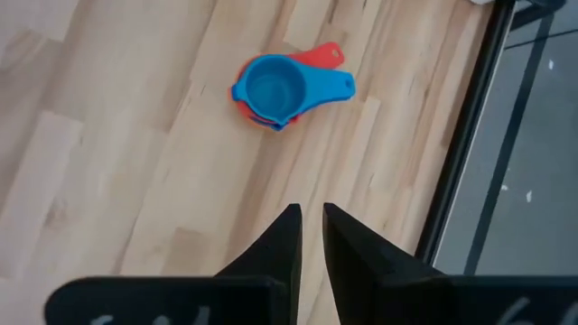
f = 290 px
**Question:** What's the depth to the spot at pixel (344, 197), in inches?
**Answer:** around 16.2 inches

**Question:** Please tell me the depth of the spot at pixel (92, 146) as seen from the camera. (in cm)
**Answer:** around 33.7 centimeters

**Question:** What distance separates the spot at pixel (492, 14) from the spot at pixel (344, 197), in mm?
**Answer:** around 375 millimeters

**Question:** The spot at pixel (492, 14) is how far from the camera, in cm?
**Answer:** around 45.5 centimeters

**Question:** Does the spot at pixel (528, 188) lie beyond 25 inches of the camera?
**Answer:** yes

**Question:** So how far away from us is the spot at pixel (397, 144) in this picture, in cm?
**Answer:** around 42.8 centimeters

